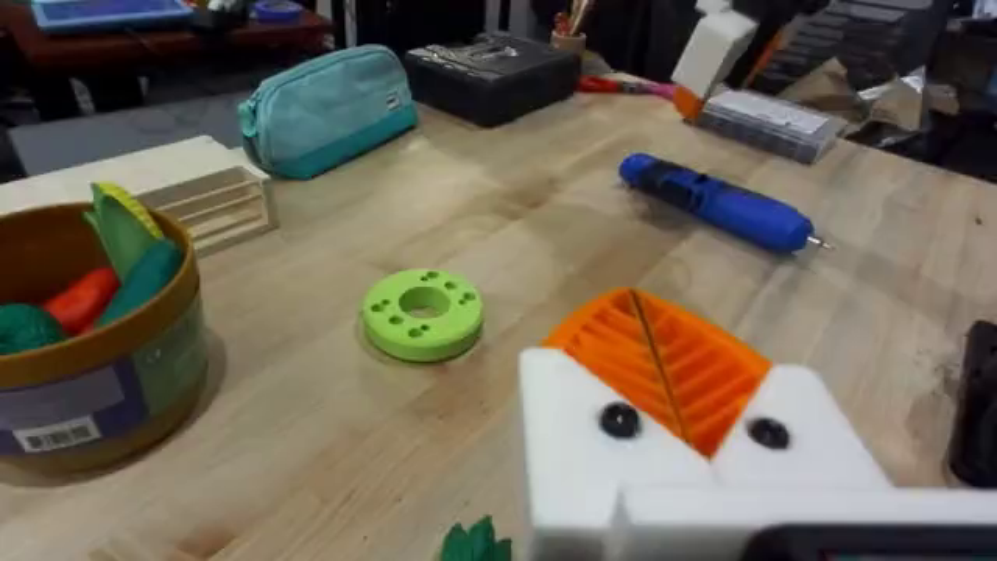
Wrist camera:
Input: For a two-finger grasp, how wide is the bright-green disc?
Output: 85 millimetres.
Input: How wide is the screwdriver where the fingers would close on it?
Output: 45 millimetres.
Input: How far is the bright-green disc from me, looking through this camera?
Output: 439 millimetres.
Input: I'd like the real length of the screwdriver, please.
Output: 223 millimetres.
